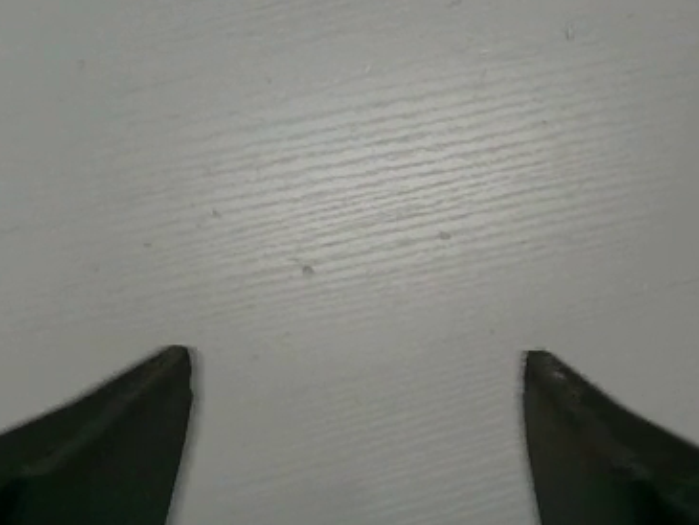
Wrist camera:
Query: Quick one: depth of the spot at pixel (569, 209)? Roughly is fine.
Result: About 0.29 m.
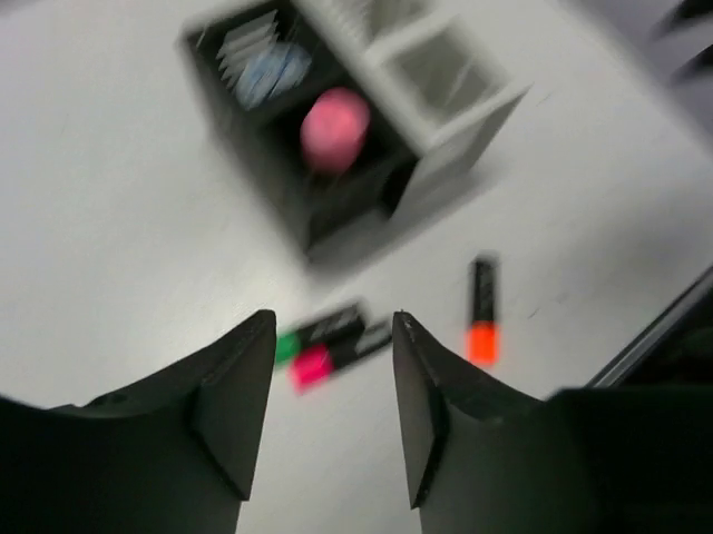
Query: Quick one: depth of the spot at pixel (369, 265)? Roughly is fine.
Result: About 0.43 m.
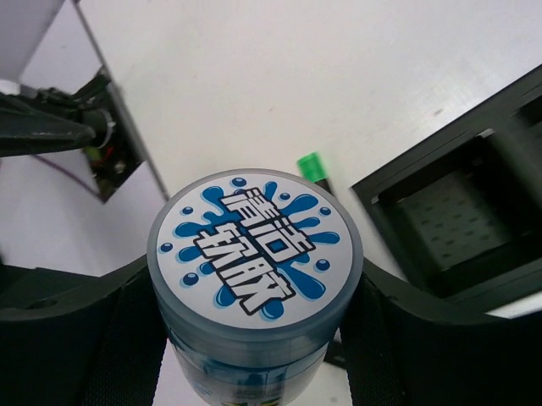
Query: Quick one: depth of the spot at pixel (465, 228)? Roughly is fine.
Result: About 0.29 m.
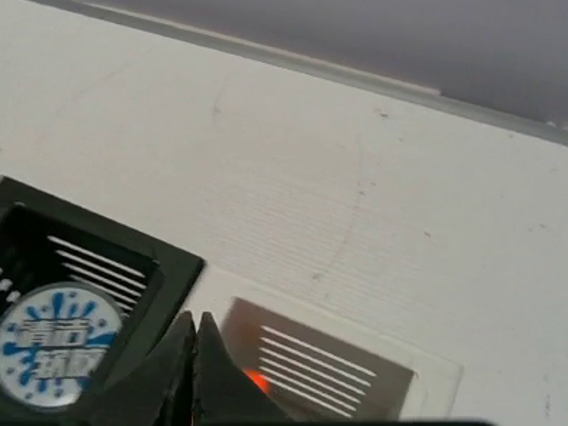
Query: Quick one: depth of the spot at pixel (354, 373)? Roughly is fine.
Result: About 0.23 m.
